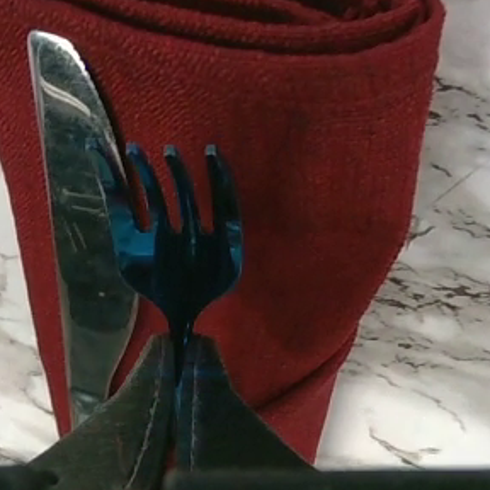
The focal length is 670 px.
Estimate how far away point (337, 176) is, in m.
0.116
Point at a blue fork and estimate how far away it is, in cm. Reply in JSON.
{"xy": [182, 267], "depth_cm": 13.0}
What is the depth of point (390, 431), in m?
0.197
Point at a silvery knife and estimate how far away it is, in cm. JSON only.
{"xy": [96, 298], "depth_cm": 16.8}
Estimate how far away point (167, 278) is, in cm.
13.1
